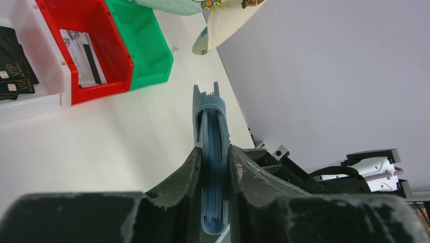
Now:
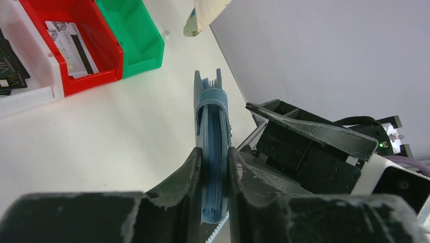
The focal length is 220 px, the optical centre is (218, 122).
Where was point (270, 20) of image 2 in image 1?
[274, 44]
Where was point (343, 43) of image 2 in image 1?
[344, 71]
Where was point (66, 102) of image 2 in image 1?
[72, 111]
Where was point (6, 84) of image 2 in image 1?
[14, 89]
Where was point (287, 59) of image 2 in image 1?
[289, 83]
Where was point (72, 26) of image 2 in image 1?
[85, 35]
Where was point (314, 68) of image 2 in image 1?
[315, 93]
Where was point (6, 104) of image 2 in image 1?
[11, 109]
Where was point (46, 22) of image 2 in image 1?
[61, 30]
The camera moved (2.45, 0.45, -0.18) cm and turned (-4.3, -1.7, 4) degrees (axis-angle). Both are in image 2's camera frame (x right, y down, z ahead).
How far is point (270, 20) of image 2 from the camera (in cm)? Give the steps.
Same point in image 1: (274, 44)
Lens distortion: small
Corrected for the turn = (274, 44) rotated by (4.3, 1.7, -4) degrees = (276, 20)
Disparity in x = 276 - 270 = 6 px, too small to triangulate
Depth by eye ≈ 79.8 cm
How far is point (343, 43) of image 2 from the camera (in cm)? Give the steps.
Same point in image 1: (344, 71)
Lens distortion: small
Corrected for the turn = (344, 71) rotated by (4.3, 1.7, -4) degrees = (351, 43)
Disparity in x = 351 - 343 = 8 px, too small to triangulate
Depth by eye ≈ 71.2 cm
